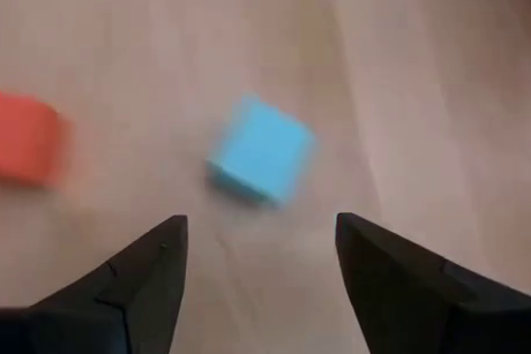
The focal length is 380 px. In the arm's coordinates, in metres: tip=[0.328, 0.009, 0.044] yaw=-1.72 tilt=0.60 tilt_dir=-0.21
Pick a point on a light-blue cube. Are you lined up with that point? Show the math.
Light-blue cube: at (260, 157)
Going straight down, the gripper lands at: (244, 236)
Gap right in the picture ≈ 0.003 m
Gap up in the picture ≈ 0.027 m
Picture right, in the arm's axes = (cos(yaw), sin(yaw)) = (cos(-1.72), sin(-1.72)) = (-0.149, -0.989)
Picture up, in the arm's axes = (-sin(yaw), cos(yaw)) = (0.989, -0.149)
Move = gap right × picture right + gap up × picture up = 0.003 × (-0.149, -0.989) + 0.027 × (0.989, -0.149) = (0.026, -0.007) m
New position = tip + move = (0.328, 0.009) + (0.026, -0.007) = (0.354, 0.002) m
Distance to move = √(0.026² + (-0.007)²) = 0.027 m
Lined up (within 0.02 m)? 0.027 ≥ 0.02, so no
